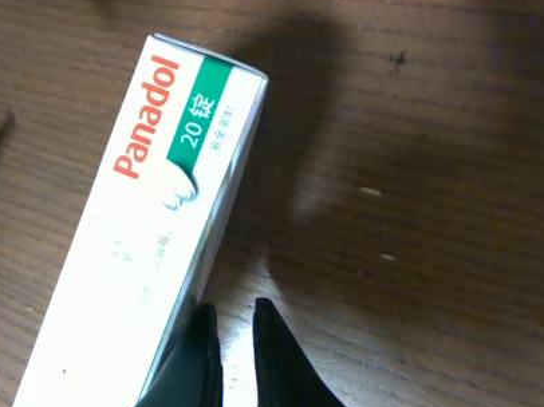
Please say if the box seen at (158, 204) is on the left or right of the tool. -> left
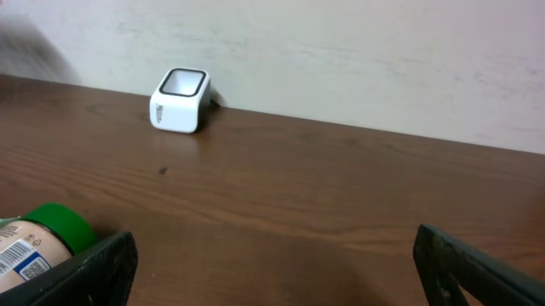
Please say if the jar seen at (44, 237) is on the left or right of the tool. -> left
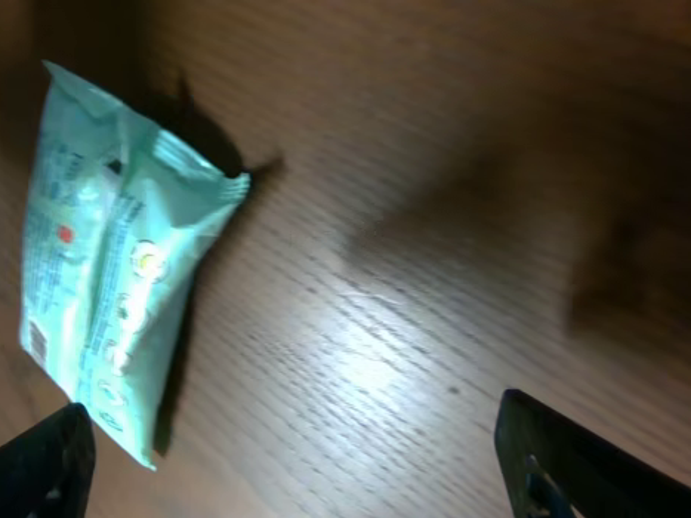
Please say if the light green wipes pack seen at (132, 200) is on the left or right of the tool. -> left
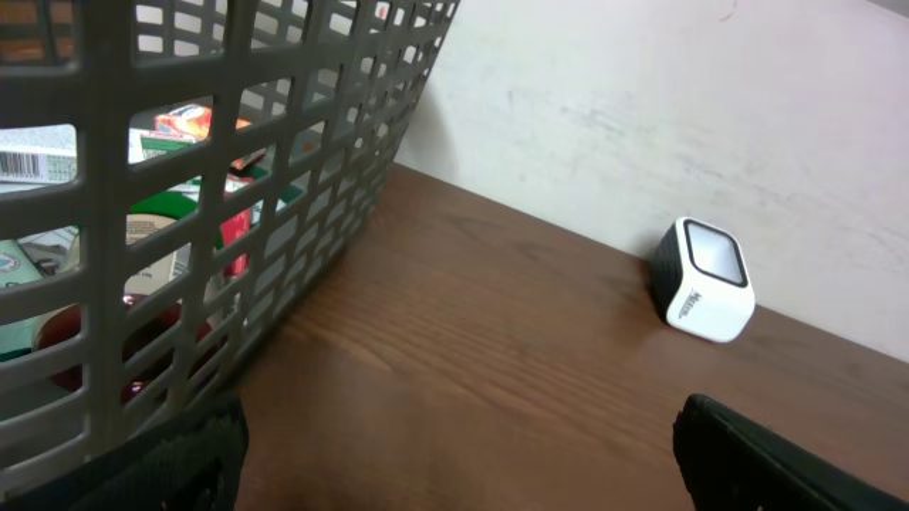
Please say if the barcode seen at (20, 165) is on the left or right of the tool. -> left
